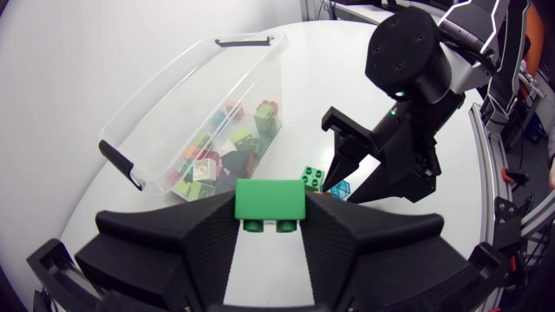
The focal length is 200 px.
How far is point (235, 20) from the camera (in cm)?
73.9
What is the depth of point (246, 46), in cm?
32.1
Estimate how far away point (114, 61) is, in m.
0.385
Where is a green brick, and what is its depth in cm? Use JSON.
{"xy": [269, 198], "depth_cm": 8.6}
